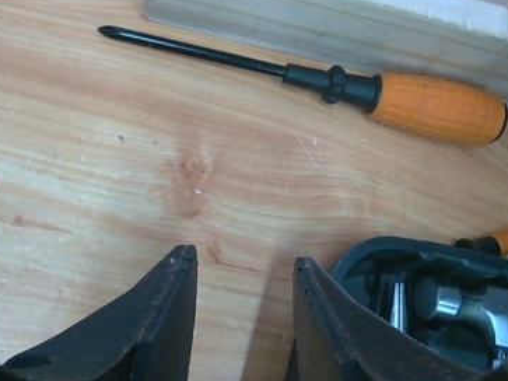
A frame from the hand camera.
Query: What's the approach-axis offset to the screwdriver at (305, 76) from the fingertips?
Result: 4.4 inches
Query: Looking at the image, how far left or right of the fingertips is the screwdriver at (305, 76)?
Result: 0.9 inches right
